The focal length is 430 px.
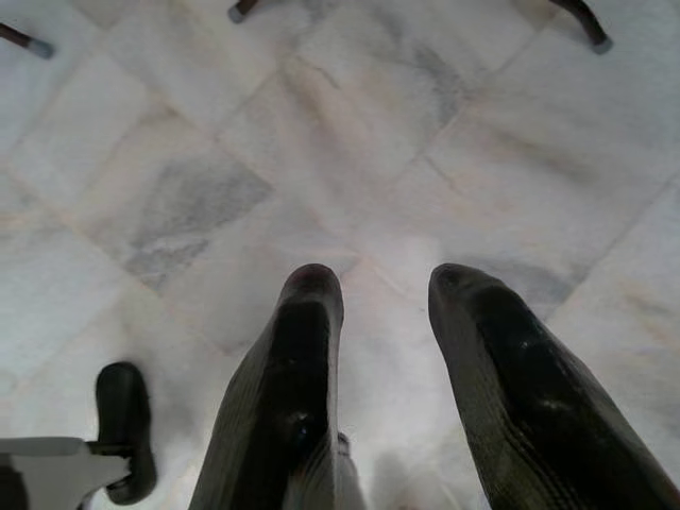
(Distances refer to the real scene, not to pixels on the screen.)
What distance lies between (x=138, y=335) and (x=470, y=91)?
2.178 feet

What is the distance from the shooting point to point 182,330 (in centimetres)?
65.8

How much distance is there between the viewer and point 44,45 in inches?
29.06

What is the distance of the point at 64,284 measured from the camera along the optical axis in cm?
67.2

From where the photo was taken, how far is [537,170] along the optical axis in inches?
27.48

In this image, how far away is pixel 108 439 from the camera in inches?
22.60

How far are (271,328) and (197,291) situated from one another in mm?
633

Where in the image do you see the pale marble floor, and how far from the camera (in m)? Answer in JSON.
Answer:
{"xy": [351, 159], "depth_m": 0.700}

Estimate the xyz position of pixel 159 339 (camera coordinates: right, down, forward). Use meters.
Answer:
(-0.277, 0.134, 0.656)

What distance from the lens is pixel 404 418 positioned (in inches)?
25.15

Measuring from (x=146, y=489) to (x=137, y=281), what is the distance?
30.0 cm

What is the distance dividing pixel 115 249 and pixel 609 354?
2.579 feet

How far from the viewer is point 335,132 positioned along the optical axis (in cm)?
70.8

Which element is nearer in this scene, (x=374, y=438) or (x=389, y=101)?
(x=374, y=438)

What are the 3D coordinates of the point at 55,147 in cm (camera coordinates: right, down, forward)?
(-47.5, -17.5, 71.1)

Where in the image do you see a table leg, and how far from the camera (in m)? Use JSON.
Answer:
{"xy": [597, 44], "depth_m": 0.726}

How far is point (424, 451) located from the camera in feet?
2.07
